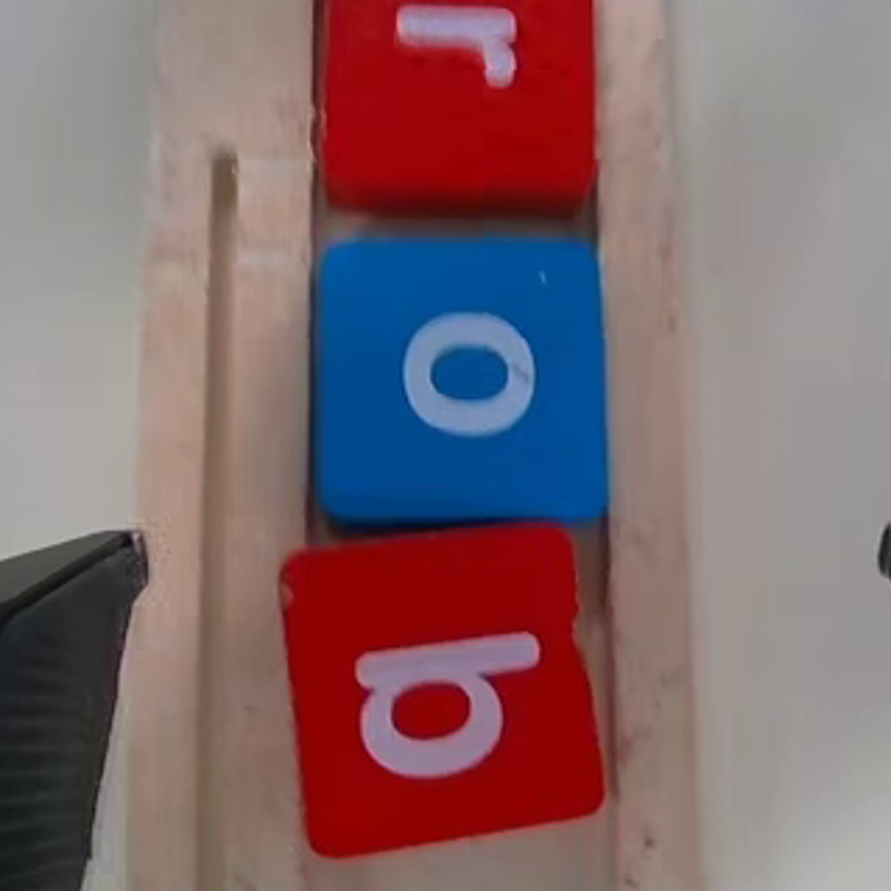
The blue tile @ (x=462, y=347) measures 30 mm across.
